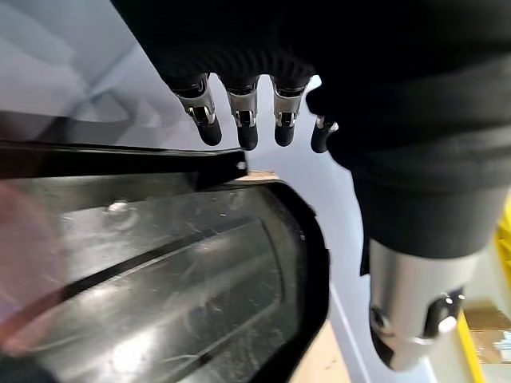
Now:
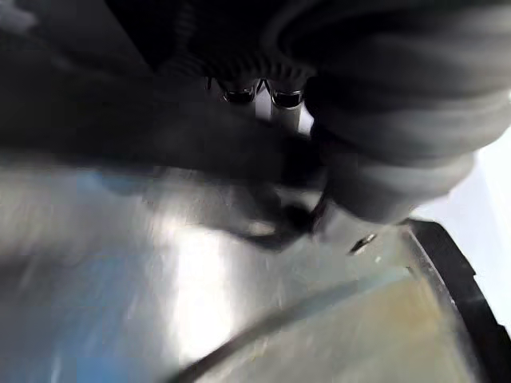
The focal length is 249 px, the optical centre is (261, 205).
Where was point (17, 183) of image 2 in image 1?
out of view
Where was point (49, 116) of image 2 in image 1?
out of view
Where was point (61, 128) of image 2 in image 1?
out of view
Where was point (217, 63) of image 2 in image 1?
on the gripper
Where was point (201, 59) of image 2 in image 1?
on the gripper
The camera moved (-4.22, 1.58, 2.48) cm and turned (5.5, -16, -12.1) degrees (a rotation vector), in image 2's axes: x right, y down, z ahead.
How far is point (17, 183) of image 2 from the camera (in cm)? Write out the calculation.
Same point in image 1: out of view, so can't triangulate
Estimated depth ≈ 9.1 cm
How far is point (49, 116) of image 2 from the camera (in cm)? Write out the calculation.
Same point in image 1: out of view, so can't triangulate
Estimated depth ≈ 9.9 cm
